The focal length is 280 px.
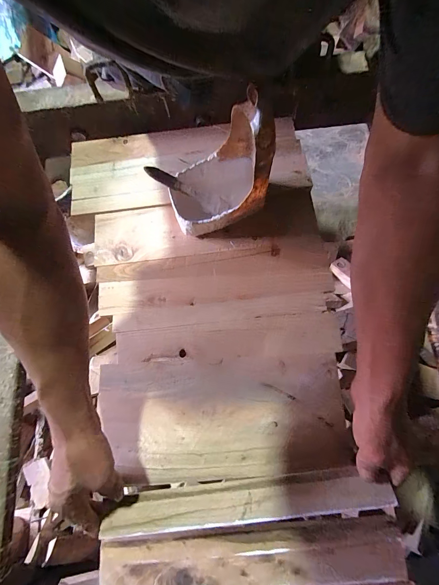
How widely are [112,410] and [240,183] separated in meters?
0.430

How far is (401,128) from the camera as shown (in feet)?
0.714

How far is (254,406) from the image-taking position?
42.4cm

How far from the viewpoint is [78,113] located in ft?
1.771

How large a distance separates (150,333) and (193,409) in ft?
0.453

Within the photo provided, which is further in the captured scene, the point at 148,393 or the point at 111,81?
the point at 111,81

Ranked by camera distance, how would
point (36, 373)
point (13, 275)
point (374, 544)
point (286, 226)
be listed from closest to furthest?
1. point (13, 275)
2. point (36, 373)
3. point (374, 544)
4. point (286, 226)

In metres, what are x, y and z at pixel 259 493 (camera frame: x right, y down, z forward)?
(0.050, 0.256, 0.361)

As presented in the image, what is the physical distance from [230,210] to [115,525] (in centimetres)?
44.9

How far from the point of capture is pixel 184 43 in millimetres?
247

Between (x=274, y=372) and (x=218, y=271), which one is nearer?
(x=274, y=372)

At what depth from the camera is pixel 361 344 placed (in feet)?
1.070

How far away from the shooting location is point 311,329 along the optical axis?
454mm

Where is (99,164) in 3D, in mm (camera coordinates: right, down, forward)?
(-236, -250, 556)

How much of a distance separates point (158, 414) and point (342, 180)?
1.397 m

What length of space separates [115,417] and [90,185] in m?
0.421

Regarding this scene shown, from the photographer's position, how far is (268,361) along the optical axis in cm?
44.5

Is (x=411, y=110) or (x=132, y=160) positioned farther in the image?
(x=132, y=160)

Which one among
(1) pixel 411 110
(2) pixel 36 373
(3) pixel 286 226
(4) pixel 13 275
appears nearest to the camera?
(1) pixel 411 110

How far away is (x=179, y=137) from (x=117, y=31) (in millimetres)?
355

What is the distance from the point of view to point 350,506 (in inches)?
13.46

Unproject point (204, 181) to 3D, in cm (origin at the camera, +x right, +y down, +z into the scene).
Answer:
(-2.6, -19.3, 49.3)

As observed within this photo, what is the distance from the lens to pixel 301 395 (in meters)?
0.424
